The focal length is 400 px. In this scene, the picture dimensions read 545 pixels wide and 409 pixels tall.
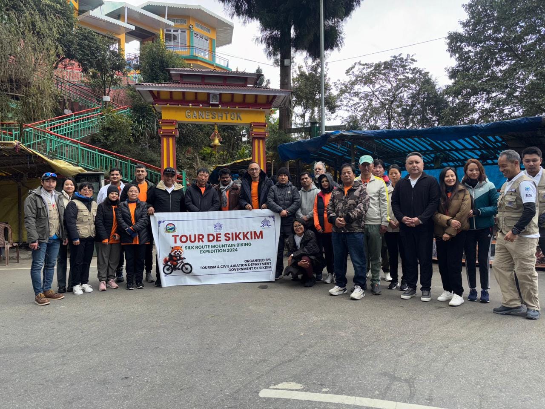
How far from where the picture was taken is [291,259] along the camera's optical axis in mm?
6094

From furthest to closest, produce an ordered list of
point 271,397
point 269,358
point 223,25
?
point 223,25
point 269,358
point 271,397

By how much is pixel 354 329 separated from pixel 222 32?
130 feet

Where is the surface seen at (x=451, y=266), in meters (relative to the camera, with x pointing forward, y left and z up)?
(5.13, -2.27, -0.79)

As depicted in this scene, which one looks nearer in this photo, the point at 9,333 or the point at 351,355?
the point at 351,355

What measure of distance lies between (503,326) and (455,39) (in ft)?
74.0

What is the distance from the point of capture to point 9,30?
11344 millimetres

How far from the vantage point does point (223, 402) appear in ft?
9.09

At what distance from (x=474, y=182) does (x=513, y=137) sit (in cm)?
443

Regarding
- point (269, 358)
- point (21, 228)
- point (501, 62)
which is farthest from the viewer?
point (501, 62)

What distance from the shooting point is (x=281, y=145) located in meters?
10.9

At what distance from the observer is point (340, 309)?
193 inches

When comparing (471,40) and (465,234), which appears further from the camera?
(471,40)

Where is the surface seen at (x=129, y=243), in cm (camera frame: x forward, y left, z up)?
(606, 215, -59)

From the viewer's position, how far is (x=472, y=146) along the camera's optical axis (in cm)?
979

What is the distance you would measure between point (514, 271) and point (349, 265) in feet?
12.9

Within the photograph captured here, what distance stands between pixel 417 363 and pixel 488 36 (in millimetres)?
23095

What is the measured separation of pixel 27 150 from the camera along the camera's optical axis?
9.03 m

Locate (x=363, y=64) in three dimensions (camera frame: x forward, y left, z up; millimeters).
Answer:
(29578, -6651, 10202)

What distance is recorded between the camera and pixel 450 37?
22.8 meters

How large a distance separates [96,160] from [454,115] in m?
18.3

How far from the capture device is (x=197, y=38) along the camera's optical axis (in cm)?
3553
